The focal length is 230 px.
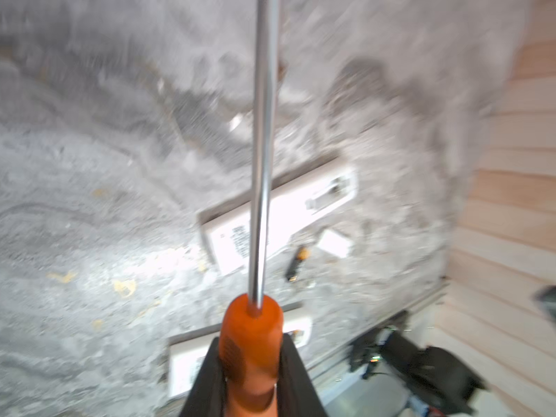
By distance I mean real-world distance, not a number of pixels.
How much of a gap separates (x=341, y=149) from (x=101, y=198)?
0.24 meters

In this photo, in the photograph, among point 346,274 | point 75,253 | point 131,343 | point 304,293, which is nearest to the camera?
point 75,253

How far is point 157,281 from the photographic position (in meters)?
0.19

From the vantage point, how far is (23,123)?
0.12 metres

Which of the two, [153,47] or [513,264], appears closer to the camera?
[153,47]

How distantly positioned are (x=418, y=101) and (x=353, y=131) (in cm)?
13.9

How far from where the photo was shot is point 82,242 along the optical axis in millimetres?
147

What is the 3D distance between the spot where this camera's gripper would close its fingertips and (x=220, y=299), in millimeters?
155

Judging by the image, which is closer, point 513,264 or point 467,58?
point 467,58

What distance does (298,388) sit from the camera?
0.07m

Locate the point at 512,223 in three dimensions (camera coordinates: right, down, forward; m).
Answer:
(0.532, 0.033, 0.609)

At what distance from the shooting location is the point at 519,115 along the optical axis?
585 mm

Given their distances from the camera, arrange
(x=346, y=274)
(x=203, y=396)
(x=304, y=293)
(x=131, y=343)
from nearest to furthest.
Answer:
(x=203, y=396)
(x=131, y=343)
(x=304, y=293)
(x=346, y=274)

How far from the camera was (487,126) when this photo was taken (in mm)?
549

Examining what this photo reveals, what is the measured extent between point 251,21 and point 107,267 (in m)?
0.21

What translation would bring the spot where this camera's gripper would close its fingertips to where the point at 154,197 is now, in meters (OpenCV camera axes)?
(-0.083, -0.061, 0.078)

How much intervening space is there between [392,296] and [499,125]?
450mm

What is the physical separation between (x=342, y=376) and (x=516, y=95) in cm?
67.1

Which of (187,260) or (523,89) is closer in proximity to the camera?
(187,260)

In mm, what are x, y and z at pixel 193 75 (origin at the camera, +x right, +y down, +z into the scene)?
(-63, -91, 167)

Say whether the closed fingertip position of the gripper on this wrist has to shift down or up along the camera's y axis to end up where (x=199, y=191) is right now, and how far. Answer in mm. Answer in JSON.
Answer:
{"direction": "up", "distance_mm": 67}

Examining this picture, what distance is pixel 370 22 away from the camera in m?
0.26

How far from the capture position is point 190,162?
7.11 inches

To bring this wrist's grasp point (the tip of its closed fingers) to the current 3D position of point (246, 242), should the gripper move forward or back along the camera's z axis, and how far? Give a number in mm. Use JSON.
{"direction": "forward", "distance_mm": 119}

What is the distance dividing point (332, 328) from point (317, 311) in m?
0.06

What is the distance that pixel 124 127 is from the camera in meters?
0.15

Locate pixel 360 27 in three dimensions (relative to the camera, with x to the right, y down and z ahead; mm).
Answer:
(82, -172, 255)
